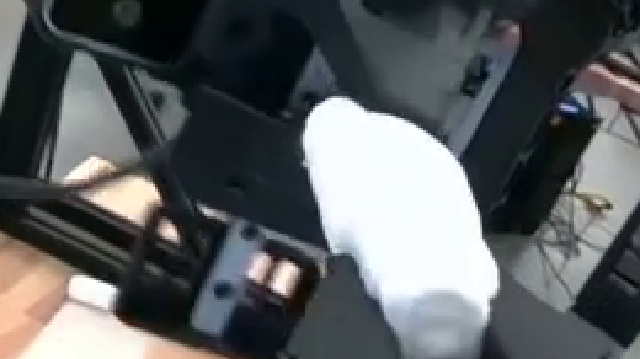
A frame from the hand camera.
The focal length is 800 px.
- the spot at (449,227) distance to camera: 0.10 m
- closer to camera (the spot at (471,281) vs the spot at (628,70)): the spot at (471,281)
- farther from lens, the spot at (215,116) or the spot at (564,190): the spot at (564,190)
- the spot at (631,151) depth (from camera): 4.05 m
